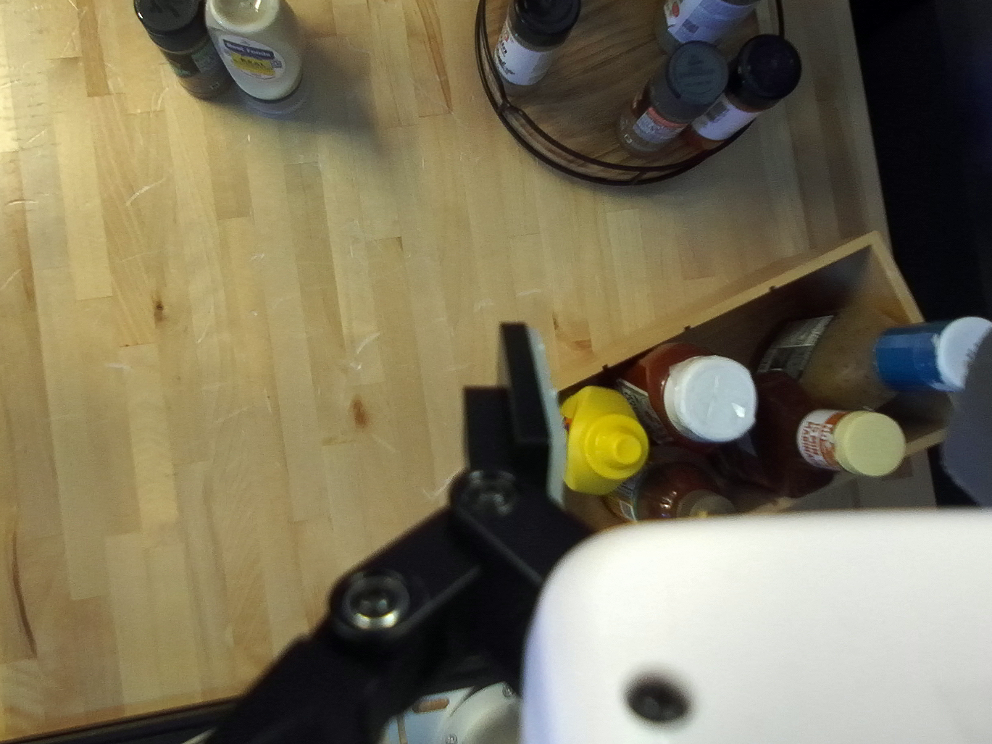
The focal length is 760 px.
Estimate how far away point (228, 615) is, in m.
0.58
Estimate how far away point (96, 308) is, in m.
0.58
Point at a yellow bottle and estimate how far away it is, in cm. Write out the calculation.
Position in the image: (601, 451)
Endpoints: (604, 388), (608, 493)
Span in pixels = sqrt((608 - 604)^2 + (493 - 388)^2) = 105 px
Real span ≈ 6.8 cm
Depth = focal length * real span / span in pixels = 760 * 6.8 / 105 = 49.2 cm
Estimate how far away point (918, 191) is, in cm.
81.5
